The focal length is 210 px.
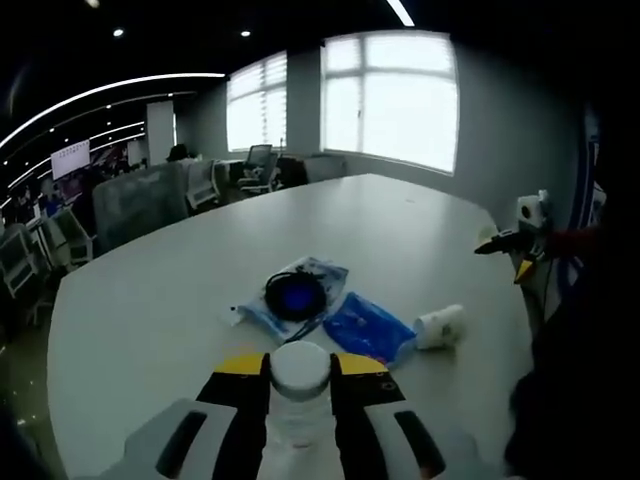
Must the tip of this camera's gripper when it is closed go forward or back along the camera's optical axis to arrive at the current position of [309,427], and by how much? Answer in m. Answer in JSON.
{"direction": "forward", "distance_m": 0.075}

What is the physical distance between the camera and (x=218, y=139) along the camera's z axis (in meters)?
3.684

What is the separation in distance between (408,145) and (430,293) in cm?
200.2

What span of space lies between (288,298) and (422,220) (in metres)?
0.608

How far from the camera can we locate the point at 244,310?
1.208 feet

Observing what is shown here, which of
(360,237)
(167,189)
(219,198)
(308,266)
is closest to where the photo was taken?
(308,266)

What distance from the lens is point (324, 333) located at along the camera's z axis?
1.075ft

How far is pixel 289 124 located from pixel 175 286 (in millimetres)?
2880

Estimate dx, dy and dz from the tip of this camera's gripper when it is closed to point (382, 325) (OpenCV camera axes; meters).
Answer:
(0.110, 0.057, 0.173)

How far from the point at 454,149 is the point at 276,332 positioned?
215.6cm

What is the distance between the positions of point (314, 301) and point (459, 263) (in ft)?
1.371

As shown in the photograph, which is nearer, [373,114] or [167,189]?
[167,189]

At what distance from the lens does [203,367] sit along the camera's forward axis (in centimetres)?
26.5

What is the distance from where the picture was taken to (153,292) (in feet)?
1.318

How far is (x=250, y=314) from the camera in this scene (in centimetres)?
35.6

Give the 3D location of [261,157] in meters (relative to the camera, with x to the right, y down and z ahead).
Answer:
(-0.631, -1.224, 2.434)

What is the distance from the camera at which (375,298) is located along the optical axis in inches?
15.44

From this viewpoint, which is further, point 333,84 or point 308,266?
point 333,84

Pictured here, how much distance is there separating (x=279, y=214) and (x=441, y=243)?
56.4 cm

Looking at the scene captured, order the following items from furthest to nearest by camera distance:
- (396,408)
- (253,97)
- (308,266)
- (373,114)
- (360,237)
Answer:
(253,97)
(373,114)
(360,237)
(308,266)
(396,408)

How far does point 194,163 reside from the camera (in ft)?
6.670

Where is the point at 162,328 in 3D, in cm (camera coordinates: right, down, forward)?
(-28.8, 14.2, 31.9)

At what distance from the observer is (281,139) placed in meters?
2.818

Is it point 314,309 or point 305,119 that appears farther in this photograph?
point 305,119

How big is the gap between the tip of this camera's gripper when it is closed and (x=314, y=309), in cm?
24.3

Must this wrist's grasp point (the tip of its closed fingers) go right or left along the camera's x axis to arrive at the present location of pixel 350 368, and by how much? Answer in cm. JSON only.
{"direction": "right", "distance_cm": 2.1}

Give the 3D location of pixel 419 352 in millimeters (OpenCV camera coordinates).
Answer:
(172, 155, 281)
